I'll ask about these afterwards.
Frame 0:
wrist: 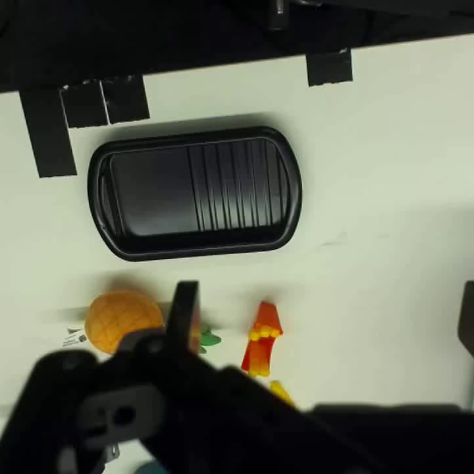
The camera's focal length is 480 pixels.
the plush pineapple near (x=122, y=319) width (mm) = 63
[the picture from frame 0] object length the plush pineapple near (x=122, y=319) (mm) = 96
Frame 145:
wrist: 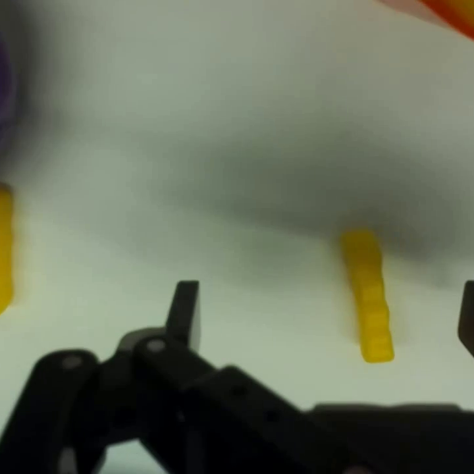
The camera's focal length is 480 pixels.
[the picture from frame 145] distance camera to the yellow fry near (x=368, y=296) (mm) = 174
